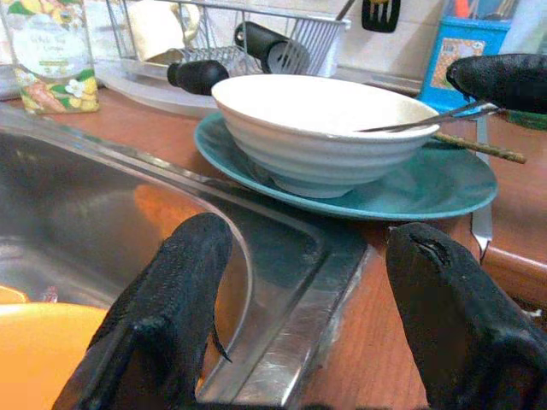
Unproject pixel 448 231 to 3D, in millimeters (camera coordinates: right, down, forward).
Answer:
(124, 17, 249)

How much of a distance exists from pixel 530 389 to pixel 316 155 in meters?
0.152

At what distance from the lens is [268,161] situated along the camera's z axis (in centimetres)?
21.6

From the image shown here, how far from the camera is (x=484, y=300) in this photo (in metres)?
0.064

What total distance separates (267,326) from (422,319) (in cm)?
9.0

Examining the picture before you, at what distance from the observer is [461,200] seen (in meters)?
0.235

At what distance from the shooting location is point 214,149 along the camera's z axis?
25.3cm

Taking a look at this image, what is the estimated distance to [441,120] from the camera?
0.227 meters

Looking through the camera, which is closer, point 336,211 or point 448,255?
point 448,255

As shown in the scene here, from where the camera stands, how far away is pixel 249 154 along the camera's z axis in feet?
0.748

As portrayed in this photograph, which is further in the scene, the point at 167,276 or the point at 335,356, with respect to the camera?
the point at 335,356

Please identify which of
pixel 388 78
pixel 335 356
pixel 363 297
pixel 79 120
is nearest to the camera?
pixel 335 356

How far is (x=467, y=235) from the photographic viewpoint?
24.8 cm

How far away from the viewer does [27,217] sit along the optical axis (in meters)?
0.346

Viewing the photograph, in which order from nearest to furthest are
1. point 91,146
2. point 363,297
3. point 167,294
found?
point 167,294 → point 363,297 → point 91,146

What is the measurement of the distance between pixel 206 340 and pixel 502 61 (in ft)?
0.718

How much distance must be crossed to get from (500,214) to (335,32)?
0.433m

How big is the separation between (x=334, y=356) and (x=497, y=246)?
167 millimetres

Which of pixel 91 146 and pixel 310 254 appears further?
pixel 91 146

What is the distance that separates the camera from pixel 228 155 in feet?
0.851

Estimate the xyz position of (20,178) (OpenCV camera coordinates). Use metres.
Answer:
(-0.244, -0.028, 0.324)

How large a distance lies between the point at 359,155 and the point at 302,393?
12.4 cm

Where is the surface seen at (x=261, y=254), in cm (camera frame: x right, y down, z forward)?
(-0.9, 2.7, 19.9)
